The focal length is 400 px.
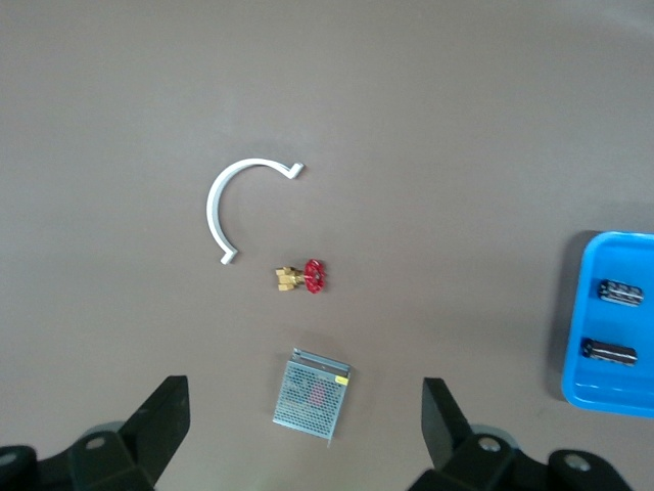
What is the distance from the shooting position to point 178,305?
675mm

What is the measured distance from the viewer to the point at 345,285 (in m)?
0.633

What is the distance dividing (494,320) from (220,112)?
21.19 inches

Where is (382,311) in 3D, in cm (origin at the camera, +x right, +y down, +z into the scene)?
(8.3, 9.8, 63.0)

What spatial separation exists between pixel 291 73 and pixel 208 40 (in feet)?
0.467

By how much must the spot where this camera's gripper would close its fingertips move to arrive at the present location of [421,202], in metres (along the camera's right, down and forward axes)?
(0.149, -0.135, 0.438)

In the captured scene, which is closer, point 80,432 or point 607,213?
point 607,213

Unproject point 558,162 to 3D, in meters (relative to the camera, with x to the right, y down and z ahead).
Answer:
(0.331, -0.127, 0.570)

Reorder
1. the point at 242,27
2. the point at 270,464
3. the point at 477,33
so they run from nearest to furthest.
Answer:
the point at 477,33 → the point at 242,27 → the point at 270,464

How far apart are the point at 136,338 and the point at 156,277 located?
4.65 inches

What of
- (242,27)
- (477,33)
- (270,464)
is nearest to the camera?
(477,33)

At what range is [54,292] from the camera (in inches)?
27.65

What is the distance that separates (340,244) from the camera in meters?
0.626

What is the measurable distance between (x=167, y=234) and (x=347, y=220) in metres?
0.305

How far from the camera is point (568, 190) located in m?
0.573

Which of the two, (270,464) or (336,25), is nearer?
(336,25)

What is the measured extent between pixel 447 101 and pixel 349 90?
0.144 m

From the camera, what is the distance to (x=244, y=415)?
0.685 metres

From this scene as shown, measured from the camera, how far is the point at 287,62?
0.602 m

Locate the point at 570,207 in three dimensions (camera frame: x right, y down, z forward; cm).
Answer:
(35.2, -6.2, 57.5)

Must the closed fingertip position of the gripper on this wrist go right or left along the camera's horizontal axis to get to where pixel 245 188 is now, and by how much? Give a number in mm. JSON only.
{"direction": "left", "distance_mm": 125}

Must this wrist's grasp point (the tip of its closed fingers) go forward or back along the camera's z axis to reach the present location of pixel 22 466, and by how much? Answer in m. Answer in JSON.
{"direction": "back", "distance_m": 0.069}

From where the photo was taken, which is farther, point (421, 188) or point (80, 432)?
point (80, 432)

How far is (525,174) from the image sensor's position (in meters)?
0.578

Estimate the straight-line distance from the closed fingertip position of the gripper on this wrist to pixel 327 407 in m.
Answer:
0.497

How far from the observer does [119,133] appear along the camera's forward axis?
651 millimetres

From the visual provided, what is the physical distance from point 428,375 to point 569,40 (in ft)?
1.745
